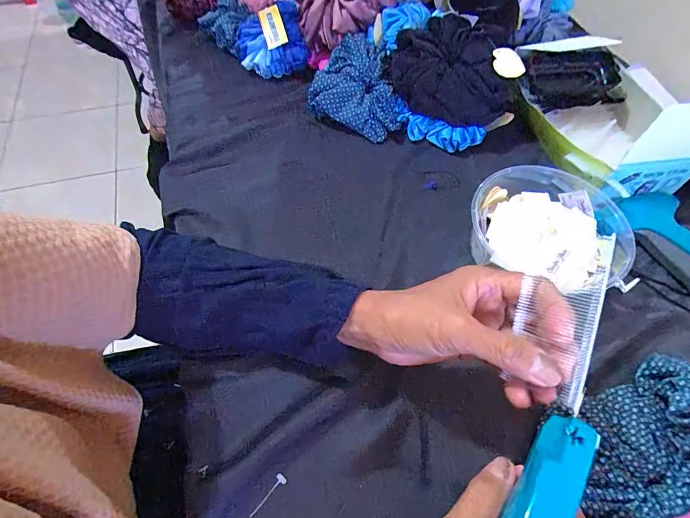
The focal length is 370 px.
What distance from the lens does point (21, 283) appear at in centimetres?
21.4

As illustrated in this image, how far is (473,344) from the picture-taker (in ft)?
0.723

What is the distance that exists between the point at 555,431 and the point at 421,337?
0.086 metres

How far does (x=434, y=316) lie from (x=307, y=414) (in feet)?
0.481

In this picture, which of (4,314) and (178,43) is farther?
(178,43)

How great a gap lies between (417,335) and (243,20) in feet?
1.871

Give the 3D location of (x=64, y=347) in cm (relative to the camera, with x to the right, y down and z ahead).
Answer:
(-20.8, 6.6, 27.6)

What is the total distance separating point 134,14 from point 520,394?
1.203 metres

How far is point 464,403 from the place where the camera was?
31.3 centimetres

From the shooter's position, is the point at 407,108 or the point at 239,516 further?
the point at 407,108

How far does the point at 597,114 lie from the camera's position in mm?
482

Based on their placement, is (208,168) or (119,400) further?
(208,168)

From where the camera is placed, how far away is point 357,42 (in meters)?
0.486

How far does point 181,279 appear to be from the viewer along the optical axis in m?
0.295

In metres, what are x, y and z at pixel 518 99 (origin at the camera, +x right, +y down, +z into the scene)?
(0.214, -0.196, 0.460)

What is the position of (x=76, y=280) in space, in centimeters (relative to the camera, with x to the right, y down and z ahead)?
(-17.6, 1.4, 24.4)

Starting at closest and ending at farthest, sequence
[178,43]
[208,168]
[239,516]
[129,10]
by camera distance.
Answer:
[239,516] → [208,168] → [178,43] → [129,10]

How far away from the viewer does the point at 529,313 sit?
0.228 meters

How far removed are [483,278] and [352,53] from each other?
0.370 metres

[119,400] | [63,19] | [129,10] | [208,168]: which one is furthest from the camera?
[63,19]

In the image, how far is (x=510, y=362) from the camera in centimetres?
21.4

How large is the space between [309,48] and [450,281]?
1.429 feet

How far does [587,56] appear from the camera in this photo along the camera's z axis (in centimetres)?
47.3
